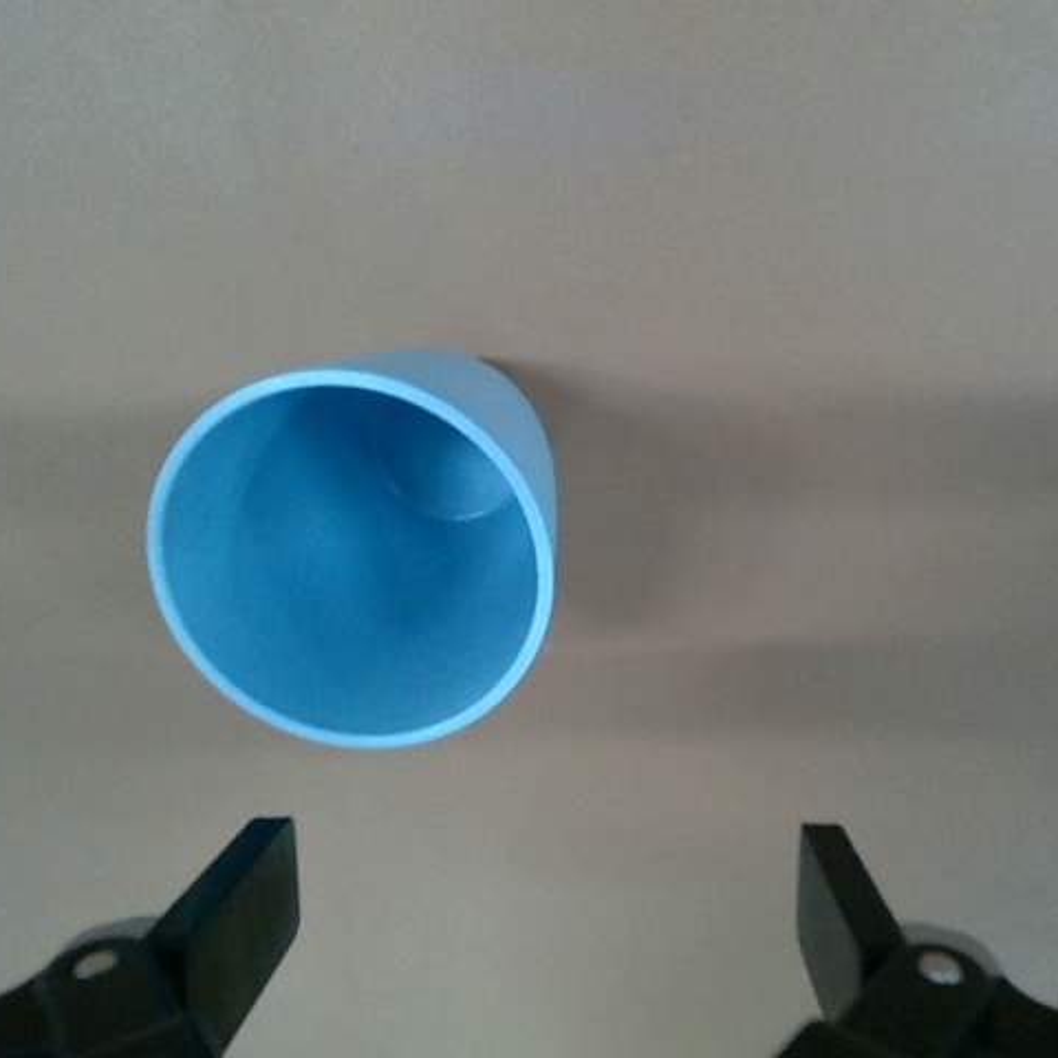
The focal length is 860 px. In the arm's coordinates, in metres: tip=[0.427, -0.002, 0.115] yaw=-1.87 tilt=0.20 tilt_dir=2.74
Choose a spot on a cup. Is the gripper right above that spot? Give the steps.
Cup: pixel (353, 519)
Going straight down, the gripper lands at: (582, 598)
Offset right in the image ≈ -0.063 m
Offset up in the image ≈ 0.036 m
Image right, in the arm's axes = (cos(yaw), sin(yaw)) = (cos(-1.87), sin(-1.87)) = (-0.295, -0.956)
Image up, in the arm's axes = (-sin(yaw), cos(yaw)) = (0.956, -0.295)
Move = offset right × image right + offset up × image up = -0.063 × (-0.295, -0.956) + 0.036 × (0.956, -0.295) = (0.053, 0.050) m
New position = tip + move = (0.427, -0.002) + (0.053, 0.050) = (0.480, 0.048) m
Length of the move = √(0.053² + 0.050²) = 0.073 m
Lined up (within 0.02 m)? 0.073 ≥ 0.02, so no
